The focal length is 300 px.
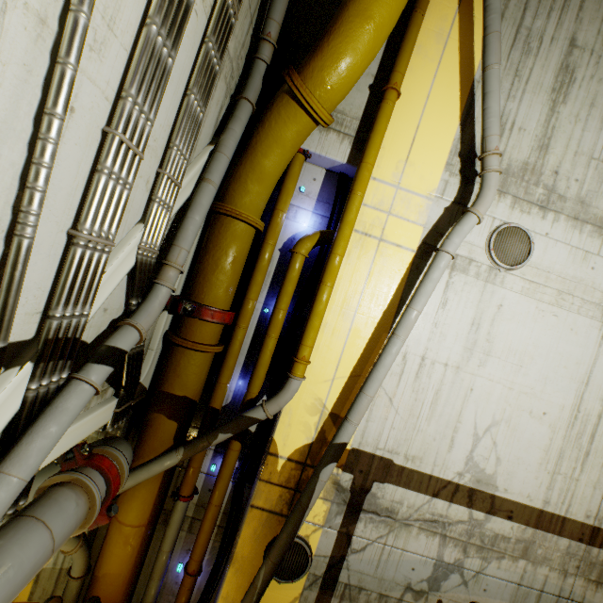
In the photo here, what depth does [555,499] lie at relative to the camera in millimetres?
5371

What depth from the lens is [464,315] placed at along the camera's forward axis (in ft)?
17.2

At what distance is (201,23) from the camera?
321 cm

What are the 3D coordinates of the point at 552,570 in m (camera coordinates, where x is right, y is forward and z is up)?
(4.49, 5.39, -4.81)

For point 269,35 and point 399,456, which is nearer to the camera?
point 269,35

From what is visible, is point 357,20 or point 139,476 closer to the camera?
point 357,20

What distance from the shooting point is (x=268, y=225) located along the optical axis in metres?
5.14

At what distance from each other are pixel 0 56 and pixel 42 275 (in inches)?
53.1

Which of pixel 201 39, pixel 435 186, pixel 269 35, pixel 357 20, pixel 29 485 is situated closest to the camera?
pixel 29 485

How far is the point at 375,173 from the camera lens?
16.8 feet

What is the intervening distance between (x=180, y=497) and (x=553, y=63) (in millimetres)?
9825

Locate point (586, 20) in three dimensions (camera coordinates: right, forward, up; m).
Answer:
(4.98, 5.27, 4.91)

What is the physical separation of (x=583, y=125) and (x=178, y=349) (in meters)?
7.91

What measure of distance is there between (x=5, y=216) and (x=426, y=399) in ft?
18.6

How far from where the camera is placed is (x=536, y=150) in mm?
5258

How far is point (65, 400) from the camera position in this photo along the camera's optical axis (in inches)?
101

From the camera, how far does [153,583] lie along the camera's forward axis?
5.09 meters

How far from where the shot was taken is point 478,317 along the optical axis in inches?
207

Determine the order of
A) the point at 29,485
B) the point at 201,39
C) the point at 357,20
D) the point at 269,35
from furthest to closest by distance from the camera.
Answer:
the point at 269,35 → the point at 357,20 → the point at 201,39 → the point at 29,485

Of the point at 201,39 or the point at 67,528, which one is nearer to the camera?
the point at 67,528

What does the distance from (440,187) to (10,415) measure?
241 inches

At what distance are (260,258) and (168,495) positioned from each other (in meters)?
4.61

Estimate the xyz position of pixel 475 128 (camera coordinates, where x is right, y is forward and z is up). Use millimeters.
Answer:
(2998, 5199, 2981)
